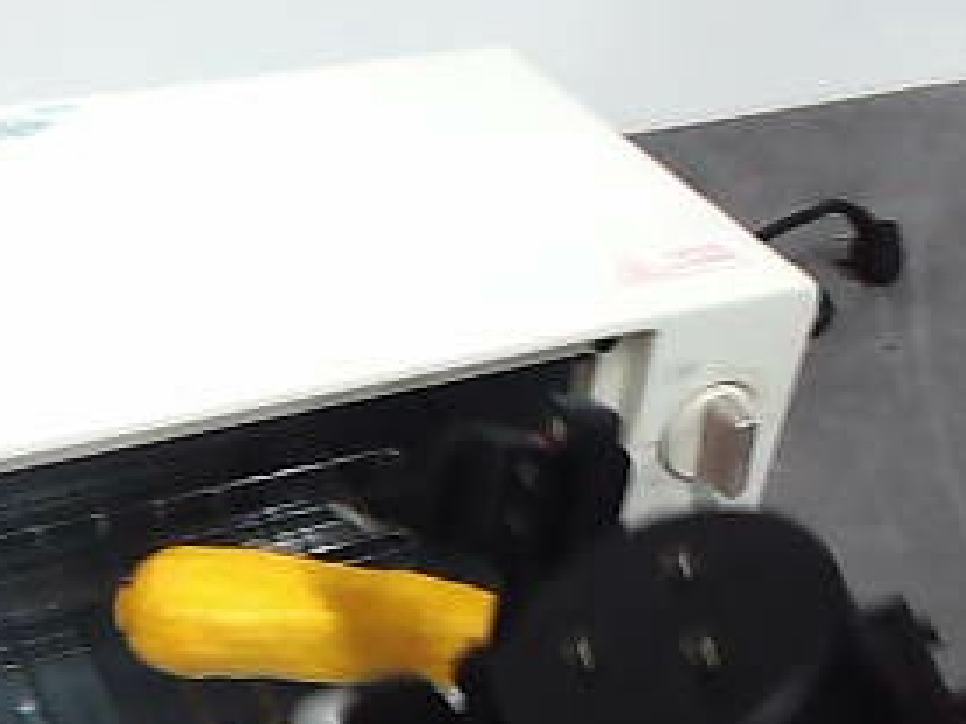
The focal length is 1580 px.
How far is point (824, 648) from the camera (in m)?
0.26
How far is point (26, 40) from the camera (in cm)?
85.3
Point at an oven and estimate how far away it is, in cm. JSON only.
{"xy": [89, 239], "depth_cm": 49.9}
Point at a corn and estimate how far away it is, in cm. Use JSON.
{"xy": [295, 617], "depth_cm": 47.5}
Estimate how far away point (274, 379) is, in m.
0.44
